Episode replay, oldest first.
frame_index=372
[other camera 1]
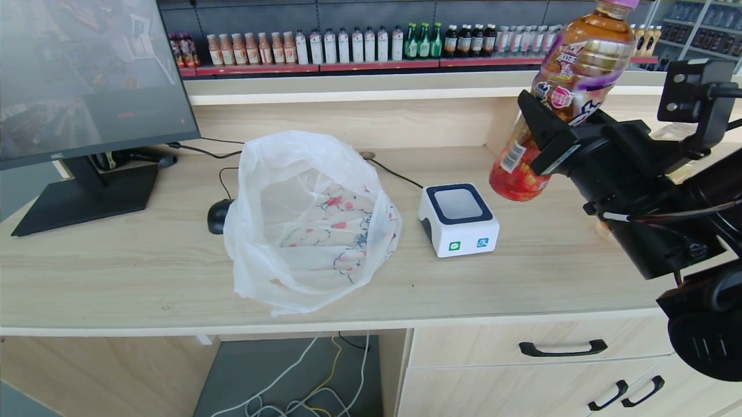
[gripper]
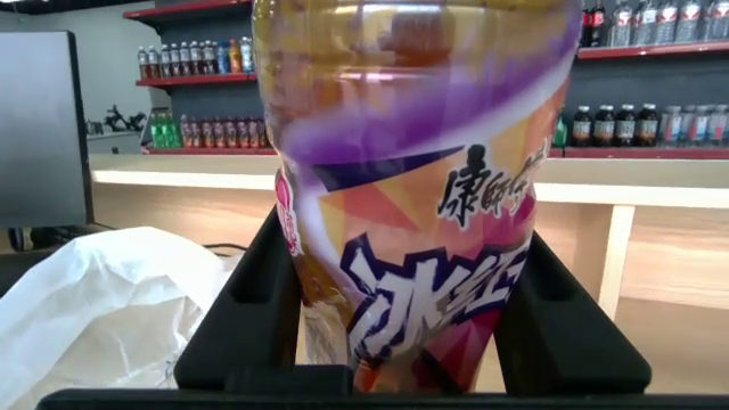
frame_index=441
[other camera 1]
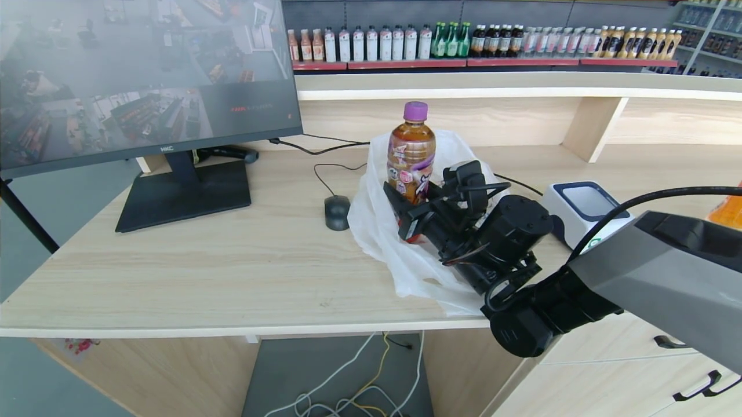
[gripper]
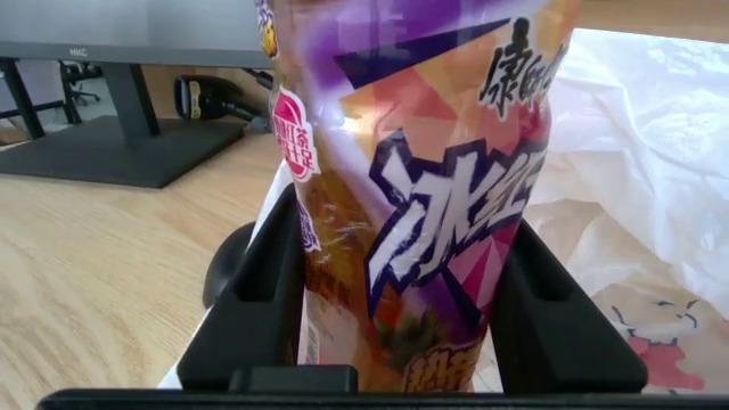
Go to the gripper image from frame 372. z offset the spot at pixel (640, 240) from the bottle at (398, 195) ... 0.385 m
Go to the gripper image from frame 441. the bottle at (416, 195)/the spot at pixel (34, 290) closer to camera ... The bottle at (416, 195)
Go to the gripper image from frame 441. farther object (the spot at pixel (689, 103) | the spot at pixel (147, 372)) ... The spot at pixel (147, 372)
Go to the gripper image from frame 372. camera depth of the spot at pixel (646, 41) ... 1.433 m
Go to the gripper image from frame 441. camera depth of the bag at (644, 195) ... 0.173 m
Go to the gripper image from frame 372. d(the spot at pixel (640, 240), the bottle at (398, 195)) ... 0.511 m
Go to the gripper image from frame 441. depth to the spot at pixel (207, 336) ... 0.071 m
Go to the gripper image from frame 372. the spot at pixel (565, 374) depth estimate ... 0.064 m
